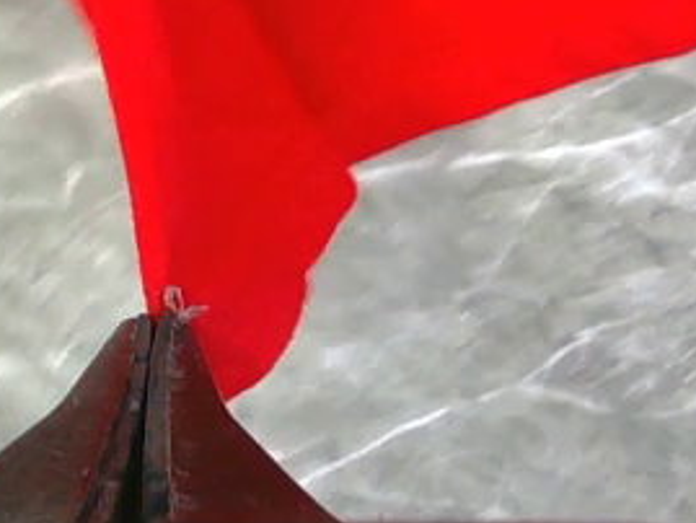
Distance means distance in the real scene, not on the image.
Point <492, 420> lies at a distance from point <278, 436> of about 6.3cm.
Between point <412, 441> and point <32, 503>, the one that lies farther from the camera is point <412, 441>.
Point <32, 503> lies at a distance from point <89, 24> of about 18.2cm.
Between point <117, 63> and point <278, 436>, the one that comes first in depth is point <117, 63>.
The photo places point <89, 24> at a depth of 24.1cm.
